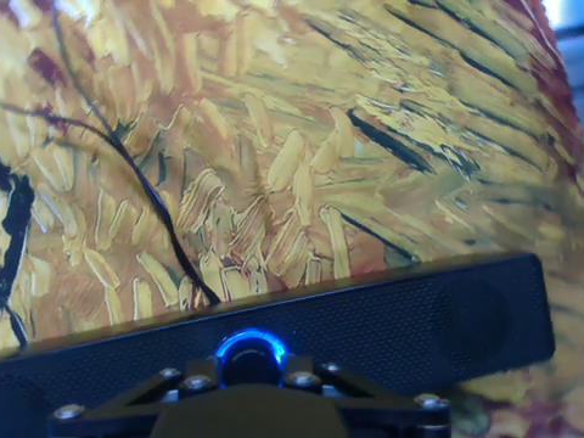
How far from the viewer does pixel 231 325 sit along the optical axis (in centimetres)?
26.0

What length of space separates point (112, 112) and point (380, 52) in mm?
166

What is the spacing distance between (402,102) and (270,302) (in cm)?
15.5

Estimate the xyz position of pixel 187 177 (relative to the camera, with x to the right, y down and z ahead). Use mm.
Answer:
(-60, -24, 316)

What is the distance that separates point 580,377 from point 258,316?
22.2 cm

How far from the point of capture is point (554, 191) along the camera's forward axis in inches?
14.13

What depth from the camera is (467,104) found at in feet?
1.151

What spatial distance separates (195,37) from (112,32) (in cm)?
4.7

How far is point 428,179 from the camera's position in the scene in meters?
0.344

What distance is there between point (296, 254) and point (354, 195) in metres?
0.051

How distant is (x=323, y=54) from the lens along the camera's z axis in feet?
1.101

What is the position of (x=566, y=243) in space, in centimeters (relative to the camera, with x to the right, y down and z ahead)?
(17.2, 1.6, 35.8)

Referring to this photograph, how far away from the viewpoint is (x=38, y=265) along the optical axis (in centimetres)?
29.9

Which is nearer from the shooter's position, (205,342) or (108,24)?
(205,342)

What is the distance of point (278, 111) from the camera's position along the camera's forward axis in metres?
0.329

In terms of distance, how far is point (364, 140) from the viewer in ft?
1.108

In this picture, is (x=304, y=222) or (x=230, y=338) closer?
(x=230, y=338)

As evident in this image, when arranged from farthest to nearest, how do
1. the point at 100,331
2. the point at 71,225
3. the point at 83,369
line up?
1. the point at 71,225
2. the point at 100,331
3. the point at 83,369

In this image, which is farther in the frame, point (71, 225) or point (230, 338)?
point (71, 225)

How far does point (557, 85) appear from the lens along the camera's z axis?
0.363 m

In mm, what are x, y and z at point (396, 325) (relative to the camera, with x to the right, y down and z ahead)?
(52, 53, 279)

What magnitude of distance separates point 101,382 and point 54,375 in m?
0.022

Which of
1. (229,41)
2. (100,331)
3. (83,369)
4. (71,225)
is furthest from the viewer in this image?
(229,41)
